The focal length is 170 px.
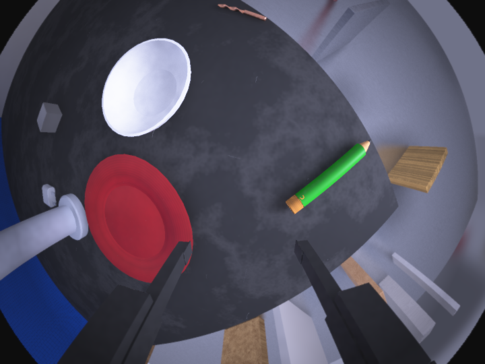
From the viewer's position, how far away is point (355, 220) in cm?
20.7

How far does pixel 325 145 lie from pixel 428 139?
2236 mm

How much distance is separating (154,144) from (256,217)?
0.158 metres

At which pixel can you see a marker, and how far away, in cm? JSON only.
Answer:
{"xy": [327, 177], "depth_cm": 18.0}

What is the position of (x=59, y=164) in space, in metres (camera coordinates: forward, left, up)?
(0.198, 0.372, 0.036)

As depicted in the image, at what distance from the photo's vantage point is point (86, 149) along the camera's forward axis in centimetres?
19.3

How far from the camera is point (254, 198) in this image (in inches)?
7.98

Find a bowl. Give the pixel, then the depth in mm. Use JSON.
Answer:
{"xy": [146, 87], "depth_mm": 176}

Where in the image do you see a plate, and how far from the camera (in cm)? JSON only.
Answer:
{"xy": [135, 215], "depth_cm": 20.5}

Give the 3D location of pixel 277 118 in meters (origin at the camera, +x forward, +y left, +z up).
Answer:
(0.187, -0.041, 0.074)

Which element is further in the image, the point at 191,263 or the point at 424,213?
the point at 424,213

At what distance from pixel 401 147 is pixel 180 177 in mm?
1848

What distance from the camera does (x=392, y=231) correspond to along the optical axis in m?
1.228

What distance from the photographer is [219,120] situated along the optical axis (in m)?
0.188

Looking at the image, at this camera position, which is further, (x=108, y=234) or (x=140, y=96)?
(x=108, y=234)

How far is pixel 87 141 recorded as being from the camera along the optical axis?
191mm

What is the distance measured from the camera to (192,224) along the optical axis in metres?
0.210

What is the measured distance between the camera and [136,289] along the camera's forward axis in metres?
0.236

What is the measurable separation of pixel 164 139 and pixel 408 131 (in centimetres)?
199.7

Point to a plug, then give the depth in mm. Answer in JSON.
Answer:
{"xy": [51, 195], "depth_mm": 196}

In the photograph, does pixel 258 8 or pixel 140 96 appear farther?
pixel 258 8
